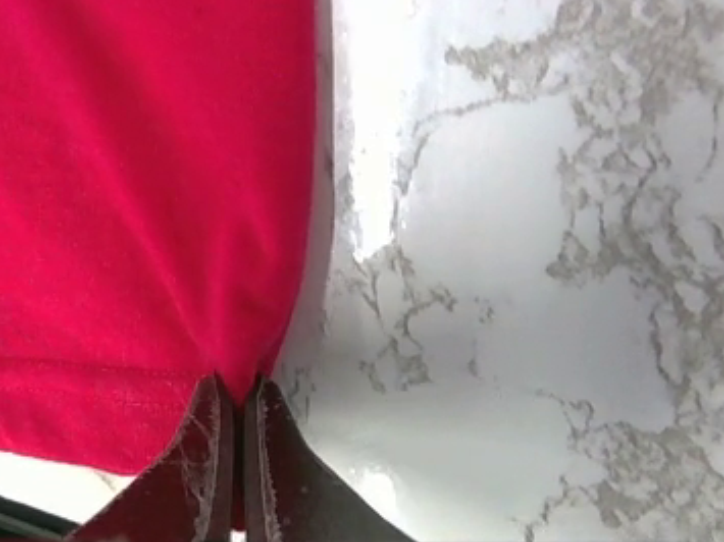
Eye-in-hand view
**how far the spot at pixel (516,263) from the spot at pixel (176,111)
Answer in centimetres. Digits only.**
6.0

**At what distance from the camera does the spot at pixel (180,367) appear in centimetres? Digits only.**
15.0

**Tell me the distance between the spot at pixel (441,161) and the spot at pixel (435,178). Answer in centimetres. Digits only.**
0.3

**Need depth of the spot at pixel (176,111) from the camera. Answer in centimetres. Digits only.**
13.1

